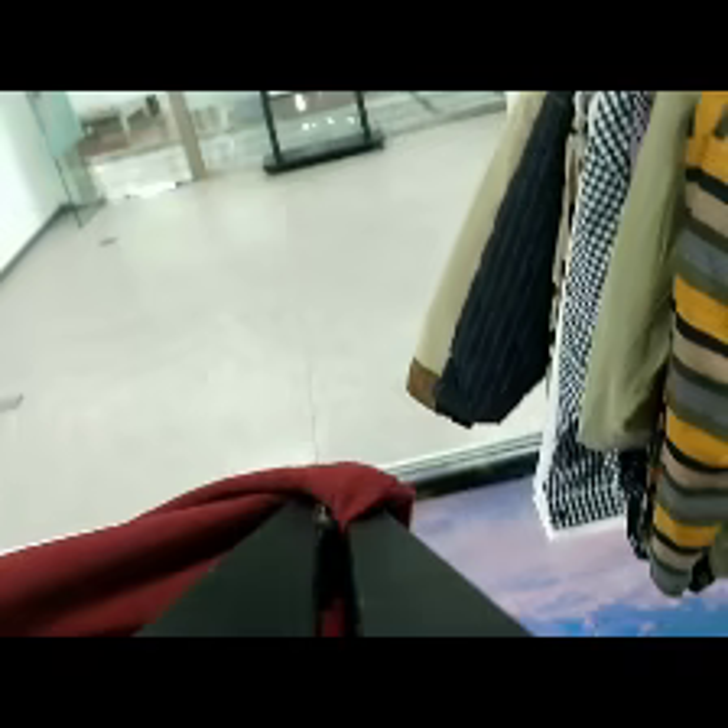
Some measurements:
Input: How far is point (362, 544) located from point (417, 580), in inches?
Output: 0.7in
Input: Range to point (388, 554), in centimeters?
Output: 12.5cm
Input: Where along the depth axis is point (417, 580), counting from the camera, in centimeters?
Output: 11.4cm
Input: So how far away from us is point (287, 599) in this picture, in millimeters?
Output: 109mm
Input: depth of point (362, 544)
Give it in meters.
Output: 0.130m
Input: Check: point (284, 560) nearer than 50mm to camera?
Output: nope
